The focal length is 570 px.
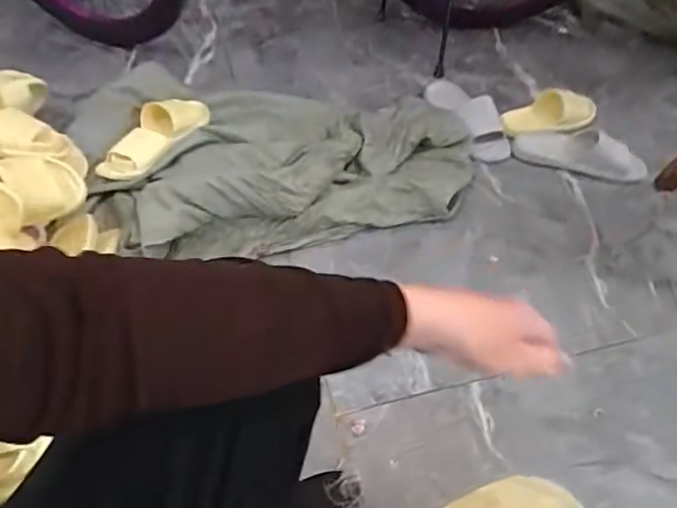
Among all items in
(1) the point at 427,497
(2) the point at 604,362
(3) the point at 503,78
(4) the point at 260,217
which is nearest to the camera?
(1) the point at 427,497

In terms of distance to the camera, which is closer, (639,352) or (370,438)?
(370,438)

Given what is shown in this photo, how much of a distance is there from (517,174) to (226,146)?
628 mm

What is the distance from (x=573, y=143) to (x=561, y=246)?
0.305 meters

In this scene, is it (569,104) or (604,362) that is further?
(569,104)

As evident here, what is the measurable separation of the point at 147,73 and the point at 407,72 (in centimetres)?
64.4

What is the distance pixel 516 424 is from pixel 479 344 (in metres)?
0.538

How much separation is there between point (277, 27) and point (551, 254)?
1.064 meters

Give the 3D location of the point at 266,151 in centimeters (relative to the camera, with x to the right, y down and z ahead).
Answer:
(-13.3, -19.1, 105.8)

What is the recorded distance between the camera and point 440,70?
1.538 meters

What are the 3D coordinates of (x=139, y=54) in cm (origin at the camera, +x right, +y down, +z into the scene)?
(-56.9, -57.2, 162.7)

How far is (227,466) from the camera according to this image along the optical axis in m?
0.390

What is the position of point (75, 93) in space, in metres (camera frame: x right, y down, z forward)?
(-0.644, -0.391, 1.389)

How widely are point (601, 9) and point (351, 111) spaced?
34.94 inches

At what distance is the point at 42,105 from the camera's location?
129.7 cm

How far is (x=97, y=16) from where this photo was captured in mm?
1549

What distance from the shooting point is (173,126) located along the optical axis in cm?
115.6

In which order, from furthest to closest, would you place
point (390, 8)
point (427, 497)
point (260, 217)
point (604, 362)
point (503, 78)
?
point (390, 8)
point (503, 78)
point (260, 217)
point (604, 362)
point (427, 497)

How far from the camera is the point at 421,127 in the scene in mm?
1225

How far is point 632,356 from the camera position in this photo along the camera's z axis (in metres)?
0.933

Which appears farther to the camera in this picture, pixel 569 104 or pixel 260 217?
pixel 569 104

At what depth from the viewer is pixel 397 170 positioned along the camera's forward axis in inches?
47.44

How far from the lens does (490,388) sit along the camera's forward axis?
868 mm
